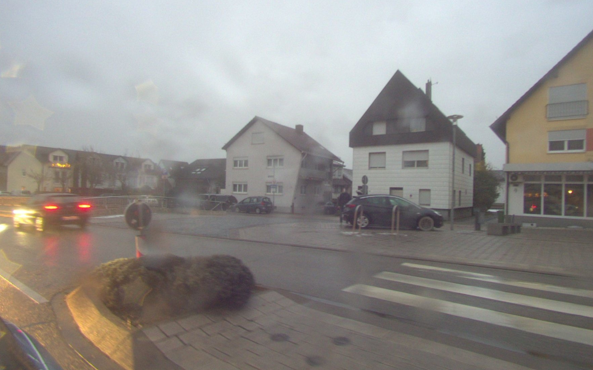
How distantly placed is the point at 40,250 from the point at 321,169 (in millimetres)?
32922

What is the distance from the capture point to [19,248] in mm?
9405

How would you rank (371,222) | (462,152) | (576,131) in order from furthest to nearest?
(462,152) → (576,131) → (371,222)

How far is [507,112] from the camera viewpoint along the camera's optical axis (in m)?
22.7

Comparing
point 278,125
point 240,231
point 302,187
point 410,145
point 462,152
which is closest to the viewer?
point 240,231

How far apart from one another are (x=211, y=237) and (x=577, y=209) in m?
22.7

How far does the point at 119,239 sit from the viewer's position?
11005mm

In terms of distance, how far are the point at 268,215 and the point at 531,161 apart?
70.0ft

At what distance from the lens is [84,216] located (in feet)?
41.7

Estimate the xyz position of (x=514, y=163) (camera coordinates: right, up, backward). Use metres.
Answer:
(14.91, 1.45, -22.79)

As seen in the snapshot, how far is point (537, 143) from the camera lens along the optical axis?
72.2 feet

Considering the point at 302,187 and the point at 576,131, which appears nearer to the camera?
the point at 576,131

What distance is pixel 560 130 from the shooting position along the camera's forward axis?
2131 centimetres

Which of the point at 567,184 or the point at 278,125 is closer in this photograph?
the point at 567,184

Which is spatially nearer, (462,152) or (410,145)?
(410,145)

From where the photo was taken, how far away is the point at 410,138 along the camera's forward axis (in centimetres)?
2831

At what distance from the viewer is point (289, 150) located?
3470 centimetres

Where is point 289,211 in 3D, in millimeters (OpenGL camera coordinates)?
(-672, -2653, -34476)

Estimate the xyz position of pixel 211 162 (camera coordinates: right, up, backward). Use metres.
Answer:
(-15.65, 4.06, -61.96)

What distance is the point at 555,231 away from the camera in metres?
19.2

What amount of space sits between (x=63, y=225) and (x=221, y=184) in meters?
35.7

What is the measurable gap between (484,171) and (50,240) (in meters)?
47.3

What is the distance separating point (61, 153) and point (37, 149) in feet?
15.2
